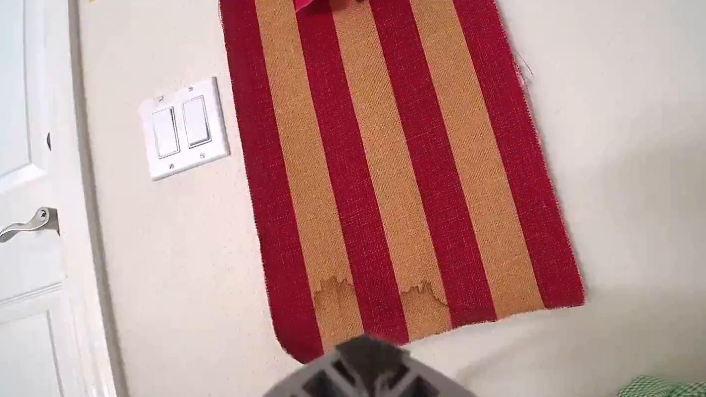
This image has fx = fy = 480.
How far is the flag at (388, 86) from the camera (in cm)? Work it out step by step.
True size ≈ 34.1 cm
Opposite edges: (240, 132), (510, 50)
Size in the image = √((510 - 240)² + (132 - 50)²) = 282 px
Depth = focal length · true size / size in the image = 480 · 34.1 / 282 = 58.0 cm
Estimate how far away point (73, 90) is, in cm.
65.9
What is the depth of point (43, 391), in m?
0.712
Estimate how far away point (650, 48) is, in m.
0.526
